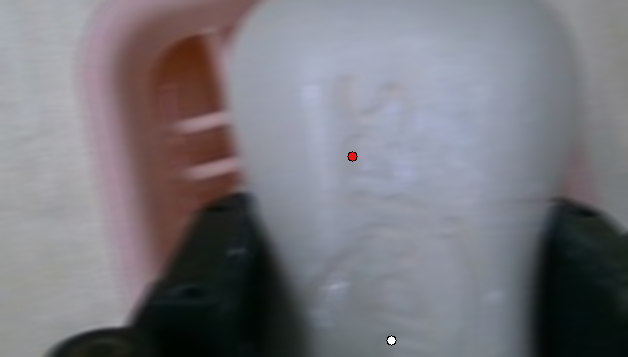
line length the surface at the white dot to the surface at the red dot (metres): 0.019
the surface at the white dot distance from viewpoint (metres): 0.066
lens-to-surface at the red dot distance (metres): 0.067
